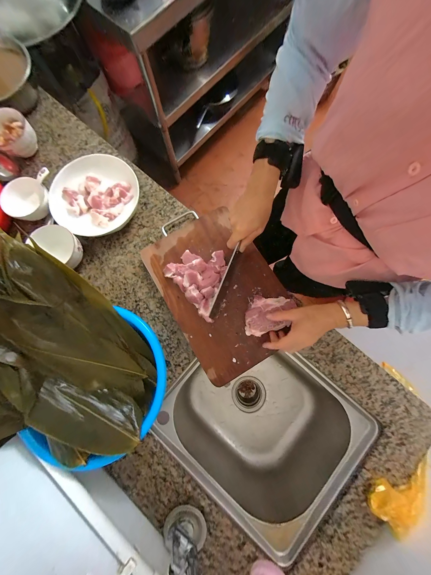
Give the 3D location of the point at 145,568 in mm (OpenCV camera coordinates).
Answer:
(-116, 467, 313)

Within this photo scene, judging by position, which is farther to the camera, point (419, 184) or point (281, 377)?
point (281, 377)

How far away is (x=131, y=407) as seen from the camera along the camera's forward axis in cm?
35.0

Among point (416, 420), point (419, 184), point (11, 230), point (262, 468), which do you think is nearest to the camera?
point (419, 184)

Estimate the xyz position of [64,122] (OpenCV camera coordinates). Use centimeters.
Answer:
(-46.1, -50.4, 57.4)

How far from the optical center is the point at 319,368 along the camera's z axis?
44.9cm

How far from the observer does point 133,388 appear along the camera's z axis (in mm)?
375

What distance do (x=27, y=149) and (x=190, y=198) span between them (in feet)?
2.977

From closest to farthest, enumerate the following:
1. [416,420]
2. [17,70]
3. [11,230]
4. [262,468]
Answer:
[416,420] → [11,230] → [262,468] → [17,70]

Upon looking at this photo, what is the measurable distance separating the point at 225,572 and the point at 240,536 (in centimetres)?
6.2

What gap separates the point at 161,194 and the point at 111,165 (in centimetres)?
14.7

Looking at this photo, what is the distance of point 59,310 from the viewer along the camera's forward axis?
33.7 centimetres

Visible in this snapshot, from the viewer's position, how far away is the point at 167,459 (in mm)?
417

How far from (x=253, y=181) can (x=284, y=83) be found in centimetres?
13.1

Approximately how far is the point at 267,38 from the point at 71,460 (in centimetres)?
203.7

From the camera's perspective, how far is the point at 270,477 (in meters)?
0.514

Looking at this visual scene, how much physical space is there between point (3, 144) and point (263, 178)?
0.713 metres

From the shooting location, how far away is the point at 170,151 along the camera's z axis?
115.4 cm

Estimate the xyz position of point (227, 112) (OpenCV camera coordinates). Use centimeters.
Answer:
(8.3, -121.1, 130.3)

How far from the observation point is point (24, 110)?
0.583 meters

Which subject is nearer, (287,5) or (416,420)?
(416,420)

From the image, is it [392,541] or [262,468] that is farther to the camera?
[262,468]

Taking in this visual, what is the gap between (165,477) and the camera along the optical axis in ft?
1.332
